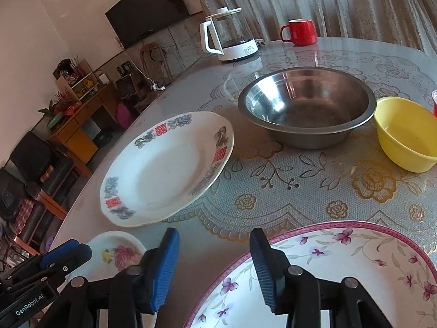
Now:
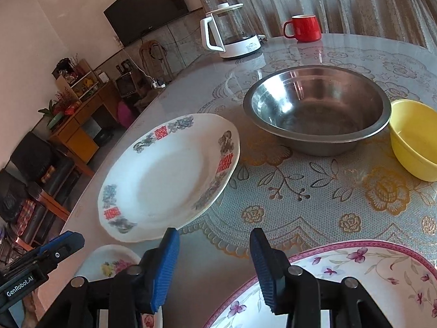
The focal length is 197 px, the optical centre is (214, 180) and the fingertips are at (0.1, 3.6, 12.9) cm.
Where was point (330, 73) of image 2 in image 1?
[320, 74]
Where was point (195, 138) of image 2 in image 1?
[193, 134]
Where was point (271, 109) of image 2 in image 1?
[265, 108]
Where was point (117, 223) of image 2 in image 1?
[118, 211]
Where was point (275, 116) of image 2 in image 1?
[268, 114]
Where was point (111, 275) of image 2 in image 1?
[110, 264]
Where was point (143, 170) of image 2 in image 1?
[143, 163]
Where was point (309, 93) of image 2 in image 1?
[300, 93]
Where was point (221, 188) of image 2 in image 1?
[215, 176]
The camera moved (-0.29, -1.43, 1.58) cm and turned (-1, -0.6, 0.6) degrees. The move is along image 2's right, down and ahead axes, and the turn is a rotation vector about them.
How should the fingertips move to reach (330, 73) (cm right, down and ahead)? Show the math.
Match in image 1: (320, 74)
Lens distortion: too large to triangulate
Estimated depth: about 20.4 cm
Right of the camera: about 15.8 cm
Down from the camera: about -14.5 cm
From the fingertips = (right, down, depth) - fingertips = (15.8, -14.5, 20.4) - (0.1, 3.6, 12.9) = (15.7, -18.1, 7.5) cm
Between the fingers? no
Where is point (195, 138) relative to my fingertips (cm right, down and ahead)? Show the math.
Match in image 1: (193, 134)
Lens distortion: small
Without the rotation = (193, 134) rotated by (1, 0.6, -0.6) degrees = (194, 131)
Parallax in y = 131 - 138 = -7 px, too small to triangulate
Estimated depth: about 26.5 cm
Right of the camera = (x - centre x) * depth / focal length = (195 - 214) * 26.5 / 197 = -2.6 cm
Down from the camera = (y - centre y) * depth / focal length = (138 - 180) * 26.5 / 197 = -5.6 cm
From the fingertips = (right, down, depth) - fingertips = (-2.6, -5.6, 26.5) - (0.1, 3.6, 12.9) = (-2.7, -9.2, 13.6) cm
Between the fingers? no
